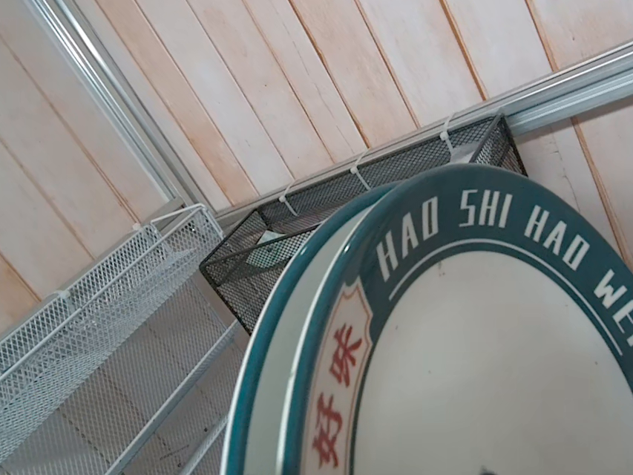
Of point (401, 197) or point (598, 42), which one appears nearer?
point (401, 197)

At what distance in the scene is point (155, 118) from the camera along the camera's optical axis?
0.70 meters

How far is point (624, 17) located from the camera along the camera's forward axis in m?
0.36

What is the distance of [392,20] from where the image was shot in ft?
1.51

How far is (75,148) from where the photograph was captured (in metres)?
0.64

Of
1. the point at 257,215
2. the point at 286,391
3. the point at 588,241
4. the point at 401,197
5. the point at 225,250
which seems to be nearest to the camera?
the point at 286,391

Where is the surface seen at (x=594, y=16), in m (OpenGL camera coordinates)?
(0.221, 0.165, -0.371)

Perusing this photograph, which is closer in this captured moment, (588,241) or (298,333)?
(298,333)

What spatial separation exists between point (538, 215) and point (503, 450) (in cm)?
7.9

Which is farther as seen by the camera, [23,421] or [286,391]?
[23,421]

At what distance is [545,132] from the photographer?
0.44 meters

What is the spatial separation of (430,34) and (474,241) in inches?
13.28

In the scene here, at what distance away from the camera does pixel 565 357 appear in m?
0.18

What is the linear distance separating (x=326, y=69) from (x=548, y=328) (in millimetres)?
403

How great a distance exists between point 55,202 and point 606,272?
0.60 metres

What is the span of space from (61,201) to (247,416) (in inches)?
23.28

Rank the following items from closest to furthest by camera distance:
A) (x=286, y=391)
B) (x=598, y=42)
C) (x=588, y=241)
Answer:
1. (x=286, y=391)
2. (x=588, y=241)
3. (x=598, y=42)

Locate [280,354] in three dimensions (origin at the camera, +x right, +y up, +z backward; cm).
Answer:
(-0.8, -2.5, -11.7)

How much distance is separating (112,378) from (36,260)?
15.1 centimetres

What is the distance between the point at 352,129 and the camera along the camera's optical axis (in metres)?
0.55

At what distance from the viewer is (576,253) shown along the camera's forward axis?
19.2 centimetres

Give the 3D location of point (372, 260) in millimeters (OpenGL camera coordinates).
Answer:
(15, -6, -133)

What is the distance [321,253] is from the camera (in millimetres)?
137
